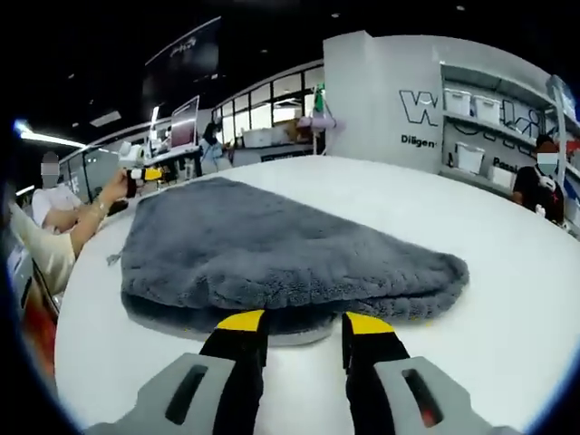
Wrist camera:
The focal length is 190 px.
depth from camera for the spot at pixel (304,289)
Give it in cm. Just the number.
12.7
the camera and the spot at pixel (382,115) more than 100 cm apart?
Yes
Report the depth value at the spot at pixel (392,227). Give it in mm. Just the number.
261
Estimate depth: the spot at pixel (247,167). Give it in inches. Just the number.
32.4
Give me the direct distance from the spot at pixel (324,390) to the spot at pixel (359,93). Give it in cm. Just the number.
292.0
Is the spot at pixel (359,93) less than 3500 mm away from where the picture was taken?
Yes
